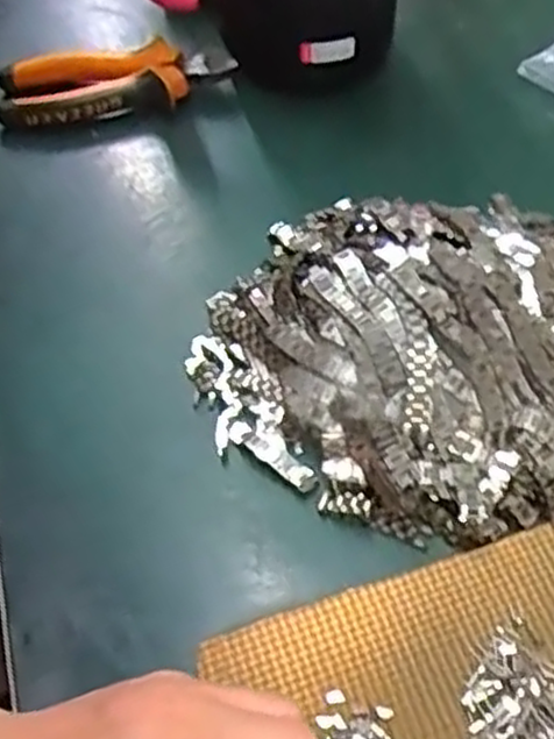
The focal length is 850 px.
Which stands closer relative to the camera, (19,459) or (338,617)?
(338,617)

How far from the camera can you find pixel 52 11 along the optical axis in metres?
0.67

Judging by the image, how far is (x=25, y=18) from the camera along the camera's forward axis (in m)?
0.66

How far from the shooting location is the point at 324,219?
0.48m

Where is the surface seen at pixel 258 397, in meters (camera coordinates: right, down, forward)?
(-0.008, 0.014, 0.426)

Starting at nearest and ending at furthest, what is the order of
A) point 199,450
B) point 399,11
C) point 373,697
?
point 373,697
point 199,450
point 399,11

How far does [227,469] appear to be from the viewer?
41.2 centimetres

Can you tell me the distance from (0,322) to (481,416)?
0.881 ft

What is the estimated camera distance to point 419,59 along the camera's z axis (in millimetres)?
594

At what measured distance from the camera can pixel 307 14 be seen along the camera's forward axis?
549mm

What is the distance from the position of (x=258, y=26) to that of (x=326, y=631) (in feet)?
1.30

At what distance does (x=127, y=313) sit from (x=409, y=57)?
0.913 feet

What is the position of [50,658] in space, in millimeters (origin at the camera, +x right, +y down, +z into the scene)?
(-94, 121, 361)

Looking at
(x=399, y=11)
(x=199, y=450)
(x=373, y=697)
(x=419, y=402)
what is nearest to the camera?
(x=373, y=697)

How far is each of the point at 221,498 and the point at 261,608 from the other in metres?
0.06

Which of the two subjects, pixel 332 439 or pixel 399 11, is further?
pixel 399 11

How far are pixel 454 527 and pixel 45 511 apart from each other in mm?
189

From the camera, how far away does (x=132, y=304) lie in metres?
0.48

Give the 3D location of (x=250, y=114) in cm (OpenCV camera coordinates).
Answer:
(-1.6, -17.0, 58.4)

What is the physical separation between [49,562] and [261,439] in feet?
0.36

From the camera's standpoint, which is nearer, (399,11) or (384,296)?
(384,296)

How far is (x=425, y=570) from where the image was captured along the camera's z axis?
14.47 inches

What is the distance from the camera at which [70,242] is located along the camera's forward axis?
515mm
